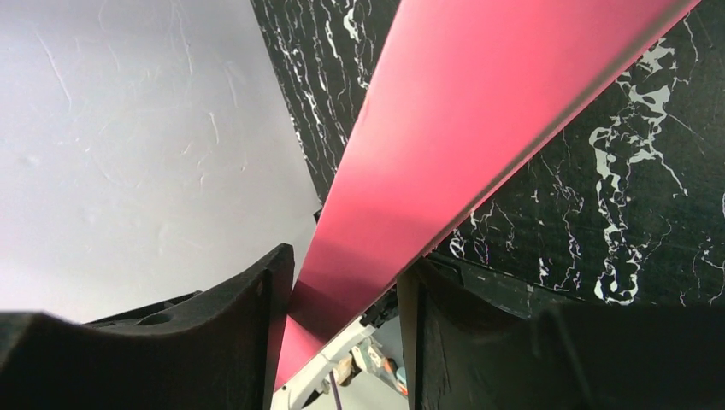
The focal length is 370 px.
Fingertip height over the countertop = 30.3 centimetres
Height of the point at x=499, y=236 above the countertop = 0.0 centimetres
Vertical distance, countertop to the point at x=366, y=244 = 31.5 centimetres
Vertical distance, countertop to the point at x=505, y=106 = 30.2 centimetres
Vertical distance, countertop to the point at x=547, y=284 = 0.0 centimetres
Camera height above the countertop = 36.5 centimetres
